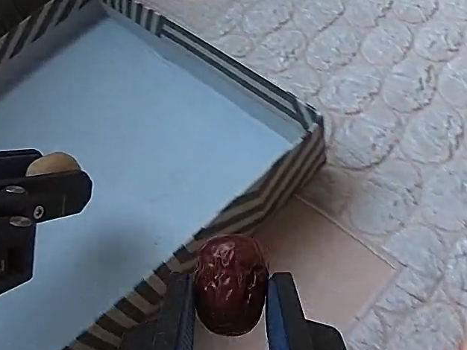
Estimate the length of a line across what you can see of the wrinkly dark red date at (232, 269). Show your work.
Real size ≈ 2.8 cm
Opposite edges: (221, 335), (238, 234)
Size in pixels = √((238 - 221)² + (335 - 234)²) = 102 px
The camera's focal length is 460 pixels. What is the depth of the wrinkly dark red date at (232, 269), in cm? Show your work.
Depth = focal length × real size / size in pixels = 460 × 2.8 / 102 = 12.6 cm
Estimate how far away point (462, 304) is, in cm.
17.3
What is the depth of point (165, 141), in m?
0.252
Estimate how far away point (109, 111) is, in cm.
27.5
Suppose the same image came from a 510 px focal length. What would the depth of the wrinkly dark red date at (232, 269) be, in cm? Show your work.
Depth = focal length × real size / size in pixels = 510 × 2.8 / 102 = 14.0 cm
